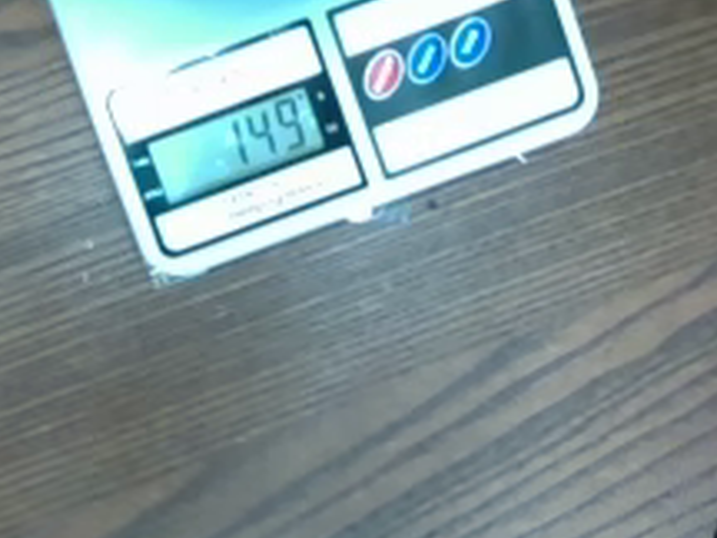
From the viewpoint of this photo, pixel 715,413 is 37 centimeters away.
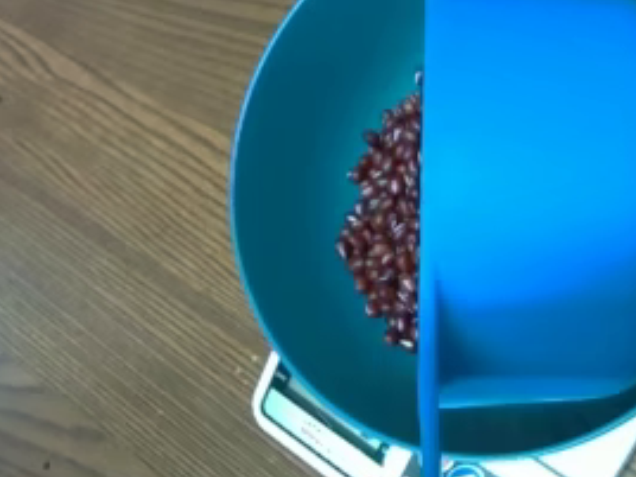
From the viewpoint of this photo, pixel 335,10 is 26 centimeters away.
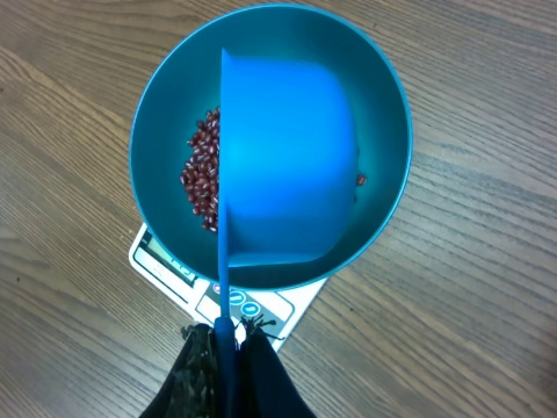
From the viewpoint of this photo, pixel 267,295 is 29 centimeters away.
